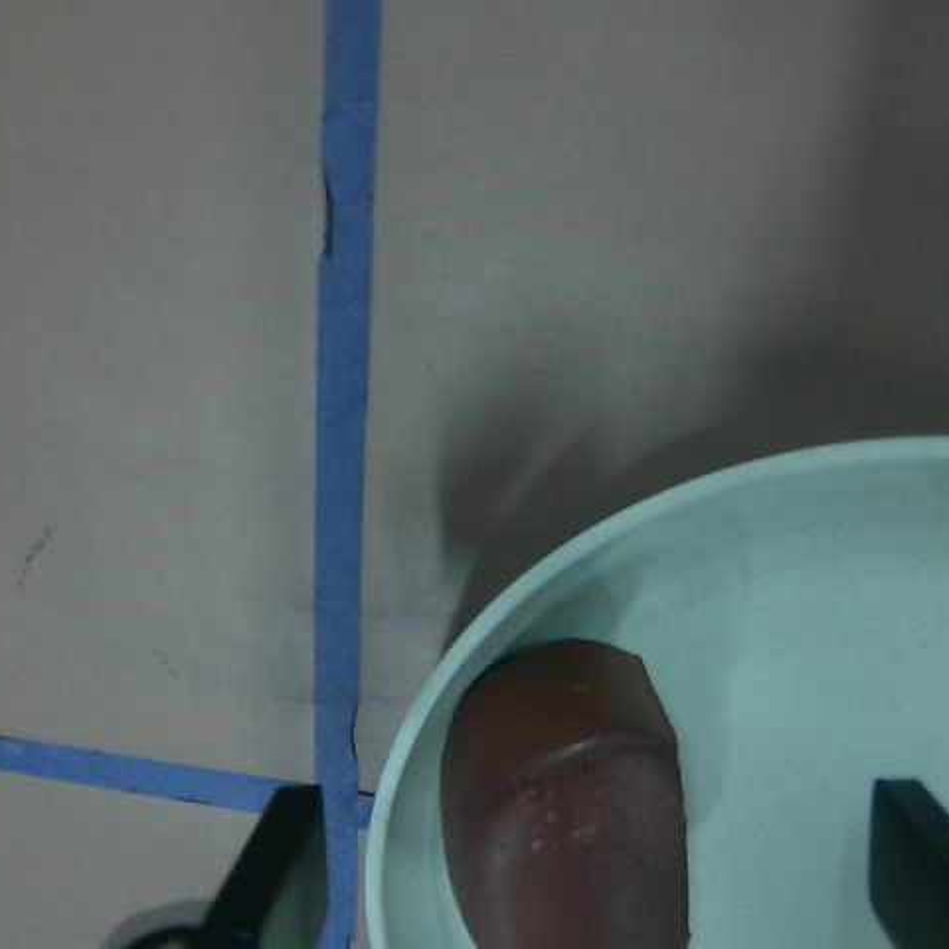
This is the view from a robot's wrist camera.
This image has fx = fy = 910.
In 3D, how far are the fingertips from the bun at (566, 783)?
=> 1.8 centimeters
